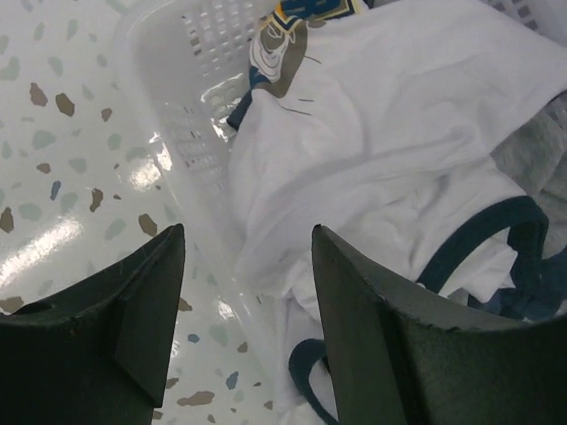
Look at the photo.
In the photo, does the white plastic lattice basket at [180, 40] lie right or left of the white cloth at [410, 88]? Left.
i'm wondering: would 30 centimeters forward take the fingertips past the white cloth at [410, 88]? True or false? True.
